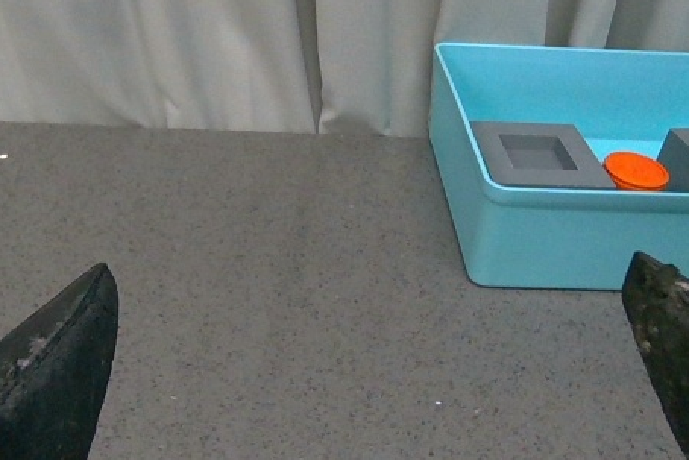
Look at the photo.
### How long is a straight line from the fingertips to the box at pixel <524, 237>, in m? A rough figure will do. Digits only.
0.36

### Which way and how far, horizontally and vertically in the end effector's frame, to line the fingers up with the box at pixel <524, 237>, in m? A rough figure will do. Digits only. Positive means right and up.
0.14, -0.19

